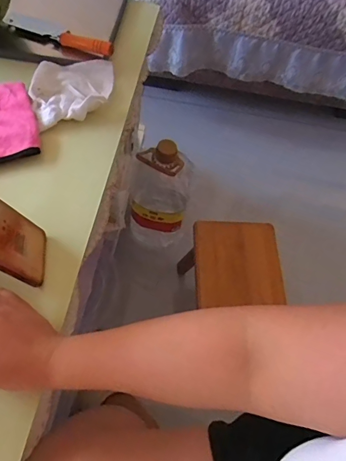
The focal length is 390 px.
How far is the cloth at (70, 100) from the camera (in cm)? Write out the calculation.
Opposite edges: (28, 89), (112, 89)
Physical span: about 13.7 cm
Span in the image = 112 - 28 = 84 px
Distance from the camera = focal length * physical span / span in the image = 390 * 13.7 / 84 = 63.6 cm
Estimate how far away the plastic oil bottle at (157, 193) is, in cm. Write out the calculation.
Opposite edges: (167, 138), (153, 247)
Physical span: about 26.3 cm
Span in the image = sqrt((167 - 153)^2 + (247 - 138)^2) = 110 px
Distance from the camera = focal length * physical span / span in the image = 390 * 26.3 / 110 = 93.2 cm
